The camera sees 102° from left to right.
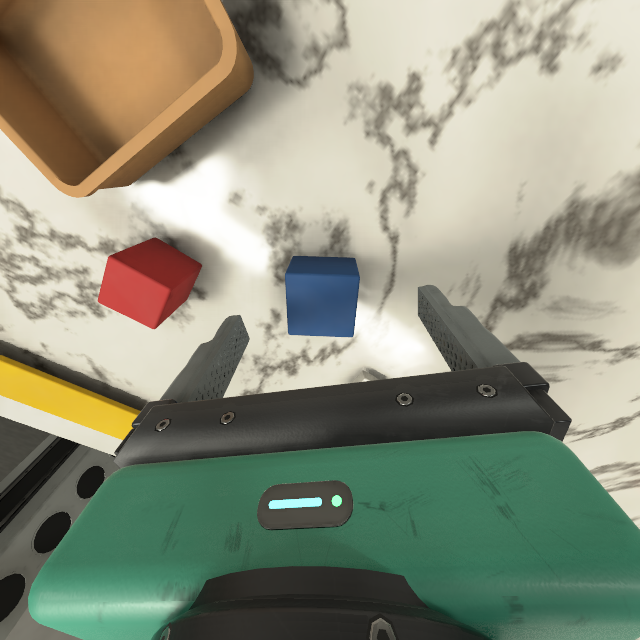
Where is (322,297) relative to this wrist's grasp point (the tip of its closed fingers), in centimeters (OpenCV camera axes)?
(-0.3, -1.2, 1.2)

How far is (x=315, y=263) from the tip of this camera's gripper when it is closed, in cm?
4.4

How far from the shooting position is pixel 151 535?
5.1 centimetres

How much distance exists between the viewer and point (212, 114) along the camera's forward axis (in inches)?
5.93

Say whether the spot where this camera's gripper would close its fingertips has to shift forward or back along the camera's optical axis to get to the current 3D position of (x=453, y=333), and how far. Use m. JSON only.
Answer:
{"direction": "back", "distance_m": 0.055}

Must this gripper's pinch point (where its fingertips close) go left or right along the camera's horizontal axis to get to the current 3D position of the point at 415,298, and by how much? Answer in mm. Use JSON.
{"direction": "right", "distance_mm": 76}

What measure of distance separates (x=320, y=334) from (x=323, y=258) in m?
0.06

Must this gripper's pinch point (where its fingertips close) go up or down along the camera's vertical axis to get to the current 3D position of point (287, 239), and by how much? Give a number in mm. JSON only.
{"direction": "up", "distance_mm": 58}

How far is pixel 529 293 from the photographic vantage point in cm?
21.2

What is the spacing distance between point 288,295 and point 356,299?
0.05m

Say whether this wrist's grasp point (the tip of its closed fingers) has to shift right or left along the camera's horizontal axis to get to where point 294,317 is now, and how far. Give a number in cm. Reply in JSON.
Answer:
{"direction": "left", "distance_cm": 2.4}

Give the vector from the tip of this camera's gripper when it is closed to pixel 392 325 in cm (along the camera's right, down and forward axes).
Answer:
(6.0, 0.8, 6.8)

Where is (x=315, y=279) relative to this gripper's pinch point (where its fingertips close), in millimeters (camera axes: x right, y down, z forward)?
(-8, -23, 5)

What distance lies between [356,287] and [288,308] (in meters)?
0.05

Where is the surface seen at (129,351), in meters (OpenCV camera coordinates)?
(-0.193, 0.032, 0.261)

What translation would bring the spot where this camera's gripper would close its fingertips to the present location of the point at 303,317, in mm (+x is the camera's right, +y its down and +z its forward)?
(-17, 2, 21)

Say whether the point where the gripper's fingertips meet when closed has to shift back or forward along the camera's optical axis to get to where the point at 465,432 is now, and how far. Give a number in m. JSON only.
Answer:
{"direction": "back", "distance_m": 0.106}

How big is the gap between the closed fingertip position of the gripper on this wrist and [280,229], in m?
0.08

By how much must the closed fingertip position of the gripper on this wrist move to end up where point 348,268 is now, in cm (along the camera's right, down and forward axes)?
(1.5, -3.2, 1.4)

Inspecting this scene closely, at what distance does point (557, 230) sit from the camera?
0.19 m
